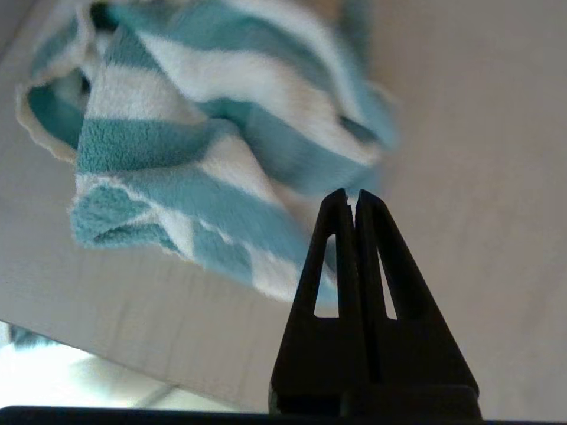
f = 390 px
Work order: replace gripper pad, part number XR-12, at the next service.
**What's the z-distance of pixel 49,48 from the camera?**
Roughly 236 mm.

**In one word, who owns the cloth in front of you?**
Unknown

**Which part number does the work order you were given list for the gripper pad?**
XR-12

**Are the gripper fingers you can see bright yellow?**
No, they're black.

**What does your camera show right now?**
A crumpled teal-and-white striped cloth lies on a pale surface, with black gripper fingers reaching toward it.

